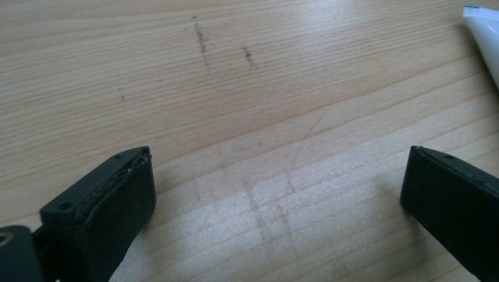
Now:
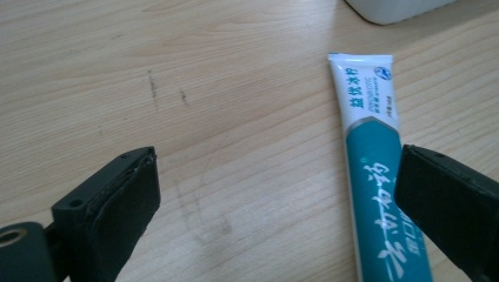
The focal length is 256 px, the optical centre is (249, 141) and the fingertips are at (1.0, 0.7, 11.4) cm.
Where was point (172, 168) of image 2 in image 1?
[239, 161]
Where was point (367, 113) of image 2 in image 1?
out of view
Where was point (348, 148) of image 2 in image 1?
out of view
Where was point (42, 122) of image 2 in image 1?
[34, 77]
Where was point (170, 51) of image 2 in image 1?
out of view
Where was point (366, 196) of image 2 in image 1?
out of view
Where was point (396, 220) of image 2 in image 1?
out of view
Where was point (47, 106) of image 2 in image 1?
[43, 54]
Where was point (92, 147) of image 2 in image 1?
[109, 118]
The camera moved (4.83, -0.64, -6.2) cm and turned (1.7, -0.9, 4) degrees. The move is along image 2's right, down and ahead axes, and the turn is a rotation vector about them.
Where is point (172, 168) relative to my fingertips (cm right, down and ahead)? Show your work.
Same point in image 1: (239, 161)
Lens distortion: small
Corrected for the turn = (239, 161) rotated by (-1.7, 0.9, -4) degrees = (245, 169)
Shift in x = 245 - 172 = 73 px
Pixels from centre = 245 - 249 = -4 px
Depth = (focal length × move right - pixels from centre × move ahead) / shift = (256 × 4.83 - (-4) × (-6.2)) / 73 = (1236.48 - 24.8) / 73 = 1211.68 / 73 = 16.6 cm
Right of the camera = (x - centre x) × depth / focal length = (172 - 249) × 16.6 / 256 = -5.0 cm
Down from the camera = (y - centre y) × depth / focal length = (168 - 141) × 16.6 / 256 = 1.8 cm
From the fingertips = (right, down, depth) - fingertips = (-5.0, 1.8, 16.6) - (1.0, 0.7, 11.4) = (-6.0, 1.1, 5.2) cm
Between the fingers? no
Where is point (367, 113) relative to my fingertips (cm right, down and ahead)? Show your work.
Same point in image 1: out of view, so can't triangulate
Depth by eye ≈ 15.5 cm
Right of the camera = (x - centre x) × depth / focal length = (367 - 249) × 15.5 / 256 = 7.1 cm
Down from the camera = (y - centre y) × depth / focal length = (113 - 141) × 15.5 / 256 = -1.7 cm
From the fingertips = (right, down, depth) - fingertips = (7.1, -1.7, 15.5) - (1.0, 0.7, 11.4) = (6.1, -2.4, 4.1) cm
Between the fingers? no
